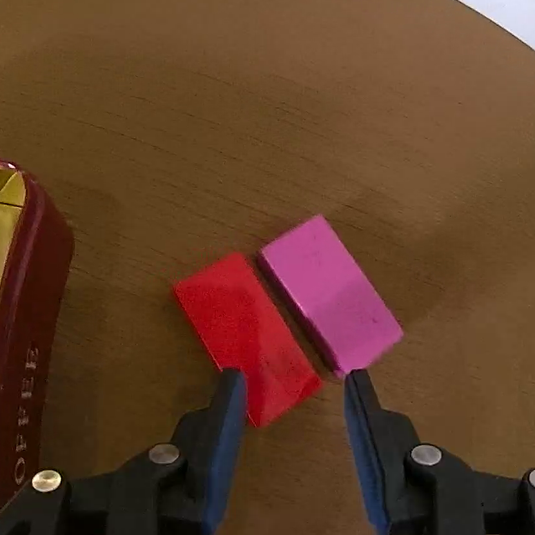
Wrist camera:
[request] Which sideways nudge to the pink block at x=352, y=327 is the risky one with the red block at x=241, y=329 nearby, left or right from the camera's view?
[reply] left
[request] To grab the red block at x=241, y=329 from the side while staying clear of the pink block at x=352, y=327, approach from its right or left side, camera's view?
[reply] left
